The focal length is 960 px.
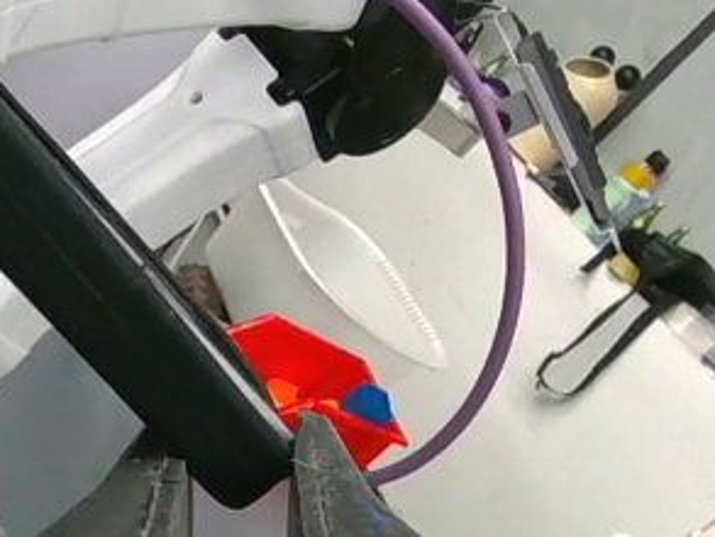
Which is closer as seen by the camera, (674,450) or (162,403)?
(162,403)

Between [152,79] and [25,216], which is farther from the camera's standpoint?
[152,79]

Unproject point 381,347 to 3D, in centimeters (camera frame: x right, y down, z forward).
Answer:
(2.6, 9.3, 112.0)

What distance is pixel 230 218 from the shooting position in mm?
1247

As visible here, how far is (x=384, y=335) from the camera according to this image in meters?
1.217

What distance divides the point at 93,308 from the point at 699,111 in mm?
2755

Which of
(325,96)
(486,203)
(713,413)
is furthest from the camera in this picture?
(486,203)

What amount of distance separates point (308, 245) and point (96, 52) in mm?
635

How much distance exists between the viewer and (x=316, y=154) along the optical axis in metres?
0.455

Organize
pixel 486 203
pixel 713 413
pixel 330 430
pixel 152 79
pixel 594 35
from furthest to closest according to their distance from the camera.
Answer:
pixel 594 35 → pixel 486 203 → pixel 713 413 → pixel 152 79 → pixel 330 430

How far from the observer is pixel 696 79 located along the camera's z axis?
2.709 m

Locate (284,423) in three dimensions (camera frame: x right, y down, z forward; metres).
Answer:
(-0.010, 0.021, 0.129)

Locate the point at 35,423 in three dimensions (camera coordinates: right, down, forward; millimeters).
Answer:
(-229, 110, 656)

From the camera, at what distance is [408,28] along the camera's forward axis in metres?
0.415

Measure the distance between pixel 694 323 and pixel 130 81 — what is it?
190.0 centimetres

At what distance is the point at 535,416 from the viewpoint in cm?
243.2

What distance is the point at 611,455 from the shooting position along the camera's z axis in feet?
7.537

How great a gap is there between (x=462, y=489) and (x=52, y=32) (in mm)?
2273

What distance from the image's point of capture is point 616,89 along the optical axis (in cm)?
271.0

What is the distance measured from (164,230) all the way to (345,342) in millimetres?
670

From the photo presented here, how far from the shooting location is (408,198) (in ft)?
9.353

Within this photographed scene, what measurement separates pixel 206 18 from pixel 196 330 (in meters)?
0.263

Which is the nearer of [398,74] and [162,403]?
[162,403]
